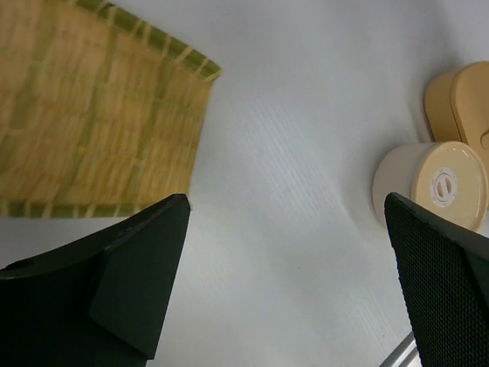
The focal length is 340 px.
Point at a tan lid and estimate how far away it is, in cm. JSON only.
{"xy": [433, 189], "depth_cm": 35.4}
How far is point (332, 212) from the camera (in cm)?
37.8
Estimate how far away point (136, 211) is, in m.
0.262
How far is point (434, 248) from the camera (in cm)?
9.8
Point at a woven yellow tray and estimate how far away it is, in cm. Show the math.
Pixel: (85, 106)
Edge pixels: (109, 3), (109, 216)
Apparent size = 216 - 3 = 213 px
Real size ~ 15.9 cm
Distance = focal length * real size / apparent size = 340 * 15.9 / 213 = 25.4 cm
